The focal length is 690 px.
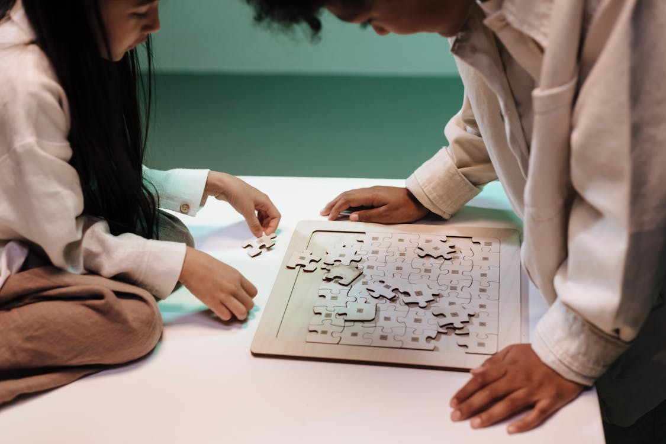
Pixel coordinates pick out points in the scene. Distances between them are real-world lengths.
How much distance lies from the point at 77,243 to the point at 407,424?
602 millimetres

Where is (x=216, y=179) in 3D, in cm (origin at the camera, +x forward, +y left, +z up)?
(145, 25, 9)

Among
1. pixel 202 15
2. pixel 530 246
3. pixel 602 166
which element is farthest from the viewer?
pixel 202 15

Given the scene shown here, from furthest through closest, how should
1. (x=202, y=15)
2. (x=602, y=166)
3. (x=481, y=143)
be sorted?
1. (x=202, y=15)
2. (x=481, y=143)
3. (x=602, y=166)

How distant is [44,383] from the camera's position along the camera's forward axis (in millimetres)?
1044

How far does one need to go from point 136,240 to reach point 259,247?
0.30 m

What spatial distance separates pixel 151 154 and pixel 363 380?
78.4 inches

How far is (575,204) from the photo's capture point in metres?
0.90

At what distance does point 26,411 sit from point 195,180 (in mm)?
578

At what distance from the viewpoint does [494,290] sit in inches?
46.6

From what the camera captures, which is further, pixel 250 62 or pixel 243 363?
pixel 250 62

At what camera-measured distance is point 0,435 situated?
0.99m

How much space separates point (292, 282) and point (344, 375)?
0.85 feet

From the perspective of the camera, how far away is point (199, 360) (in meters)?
1.11

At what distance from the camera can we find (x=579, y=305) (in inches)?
35.4

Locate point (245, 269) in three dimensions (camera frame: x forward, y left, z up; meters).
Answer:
(1.34, 0.17, -0.09)

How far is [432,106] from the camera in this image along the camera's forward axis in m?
2.99

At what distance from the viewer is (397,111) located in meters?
2.97

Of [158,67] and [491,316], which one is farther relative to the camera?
[158,67]

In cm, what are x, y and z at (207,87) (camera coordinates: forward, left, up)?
(329, 60, 64)

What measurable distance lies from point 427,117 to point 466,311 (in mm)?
1902

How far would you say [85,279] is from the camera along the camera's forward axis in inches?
43.4

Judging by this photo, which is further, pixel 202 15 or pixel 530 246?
pixel 202 15
